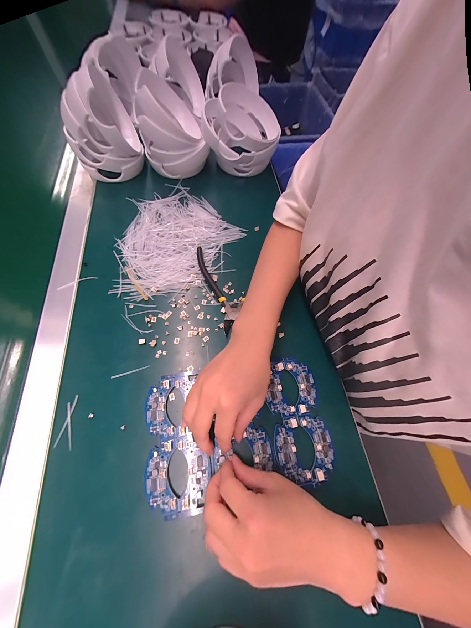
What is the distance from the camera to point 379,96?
0.505 feet

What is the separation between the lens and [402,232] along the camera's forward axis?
16.1 centimetres

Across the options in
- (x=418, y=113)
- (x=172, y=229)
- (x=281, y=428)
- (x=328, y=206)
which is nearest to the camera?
(x=418, y=113)

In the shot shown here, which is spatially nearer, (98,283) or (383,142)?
(383,142)

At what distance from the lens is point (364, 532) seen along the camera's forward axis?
17.5cm

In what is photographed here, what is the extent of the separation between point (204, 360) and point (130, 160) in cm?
39.5

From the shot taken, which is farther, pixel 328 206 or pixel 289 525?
pixel 328 206

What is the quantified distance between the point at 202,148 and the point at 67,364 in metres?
0.415

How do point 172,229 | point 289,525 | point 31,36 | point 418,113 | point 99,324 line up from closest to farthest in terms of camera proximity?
point 418,113 < point 289,525 < point 99,324 < point 172,229 < point 31,36

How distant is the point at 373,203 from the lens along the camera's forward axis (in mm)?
175

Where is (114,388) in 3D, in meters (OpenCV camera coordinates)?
(-0.146, 0.090, 0.264)

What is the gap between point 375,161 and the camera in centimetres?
17.1

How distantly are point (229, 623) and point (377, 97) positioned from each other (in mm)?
445

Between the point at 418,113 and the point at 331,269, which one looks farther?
the point at 331,269

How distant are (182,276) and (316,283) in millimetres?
190

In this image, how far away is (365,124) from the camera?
0.544 ft

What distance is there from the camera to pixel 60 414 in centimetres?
24.9

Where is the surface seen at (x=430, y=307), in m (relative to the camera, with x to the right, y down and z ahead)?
(0.131, -0.005, 0.147)

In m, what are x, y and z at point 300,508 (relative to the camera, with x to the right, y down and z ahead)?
(0.053, 0.158, 0.177)

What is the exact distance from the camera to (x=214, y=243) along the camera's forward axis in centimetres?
36.5

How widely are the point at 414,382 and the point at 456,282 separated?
0.248 feet

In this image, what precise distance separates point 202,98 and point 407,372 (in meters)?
1.069

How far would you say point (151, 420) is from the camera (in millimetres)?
247
